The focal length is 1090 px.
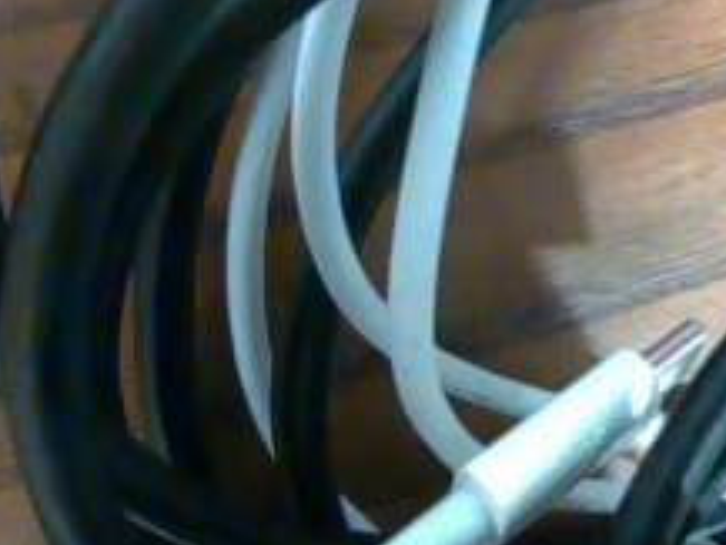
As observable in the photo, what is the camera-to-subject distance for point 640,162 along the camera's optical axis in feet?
0.324

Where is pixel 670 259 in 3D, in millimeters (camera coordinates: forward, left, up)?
(101, -29, 1)

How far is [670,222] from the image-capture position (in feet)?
0.329

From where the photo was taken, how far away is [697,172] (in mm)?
99

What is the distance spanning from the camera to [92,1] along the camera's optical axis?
0.091 meters

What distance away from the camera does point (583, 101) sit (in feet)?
0.318

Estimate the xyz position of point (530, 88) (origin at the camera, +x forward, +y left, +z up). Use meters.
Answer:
(0.096, -0.015, 0.016)

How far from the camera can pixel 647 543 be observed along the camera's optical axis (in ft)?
0.248

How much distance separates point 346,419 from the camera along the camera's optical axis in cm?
9.8

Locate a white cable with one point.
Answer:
(456,48)

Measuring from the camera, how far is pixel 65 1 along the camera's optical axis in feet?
0.297

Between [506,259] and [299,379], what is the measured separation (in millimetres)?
22
